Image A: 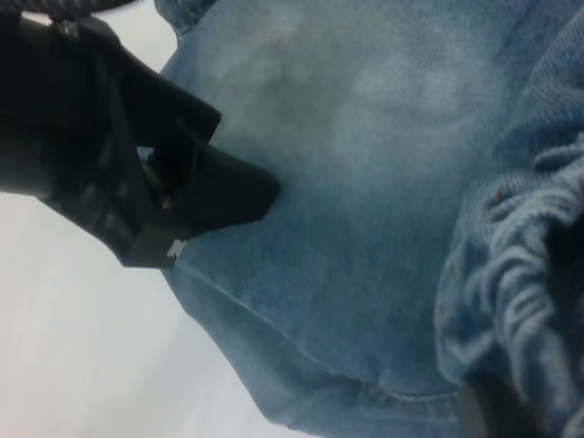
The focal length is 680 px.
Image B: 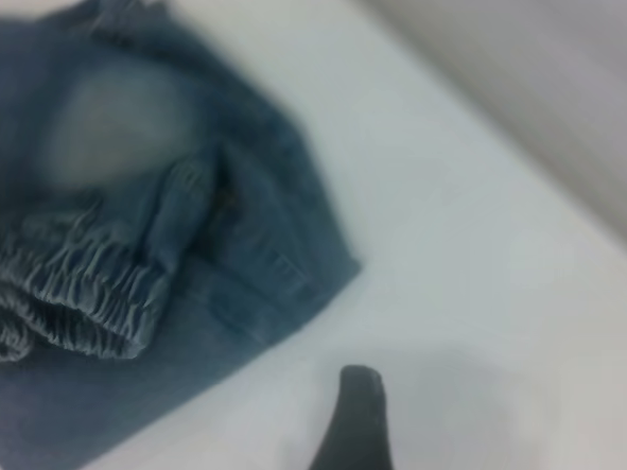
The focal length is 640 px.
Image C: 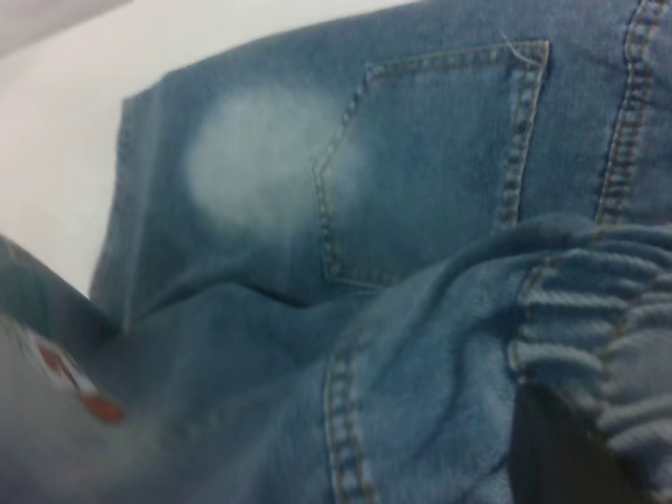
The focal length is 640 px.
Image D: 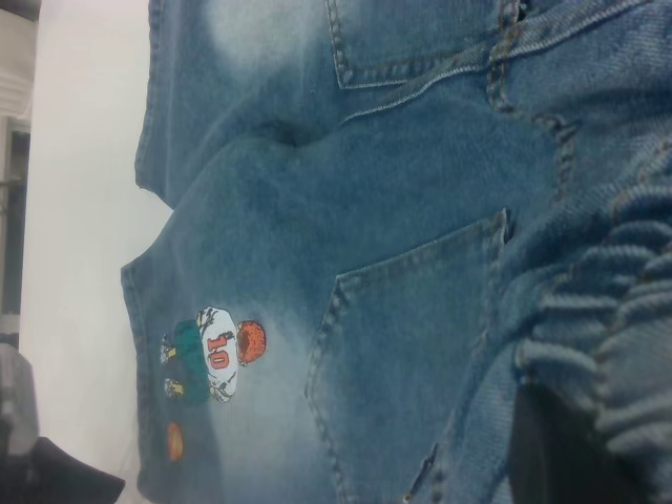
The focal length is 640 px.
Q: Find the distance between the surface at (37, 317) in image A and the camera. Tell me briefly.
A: Approximately 54.6 centimeters.
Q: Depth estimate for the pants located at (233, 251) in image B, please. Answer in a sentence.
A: The depth is 41.5 centimeters.
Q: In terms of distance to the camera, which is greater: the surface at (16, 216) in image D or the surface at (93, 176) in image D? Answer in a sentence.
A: That's the surface at (16, 216) in image D.
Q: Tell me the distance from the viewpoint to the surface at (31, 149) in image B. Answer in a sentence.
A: The surface at (31, 149) in image B sits about 41.5 centimeters away.
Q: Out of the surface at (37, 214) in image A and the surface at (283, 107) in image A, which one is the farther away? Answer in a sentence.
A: The farther one is the surface at (37, 214) in image A.
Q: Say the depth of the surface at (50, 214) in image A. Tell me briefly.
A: 55.2 centimeters.
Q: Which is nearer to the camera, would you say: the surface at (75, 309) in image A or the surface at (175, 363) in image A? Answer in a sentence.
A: The surface at (175, 363) in image A is nearer the lens.
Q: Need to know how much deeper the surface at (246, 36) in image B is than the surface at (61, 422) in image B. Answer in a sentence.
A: The surface at (246, 36) in image B is 9.7 centimeters farther back.
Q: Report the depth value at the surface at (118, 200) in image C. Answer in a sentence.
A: The depth is 50.7 centimeters.
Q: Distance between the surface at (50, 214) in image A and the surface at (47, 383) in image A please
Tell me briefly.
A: Best guess: 13.5 centimeters.
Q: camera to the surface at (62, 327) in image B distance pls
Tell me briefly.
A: 37.6 centimeters, roughly.
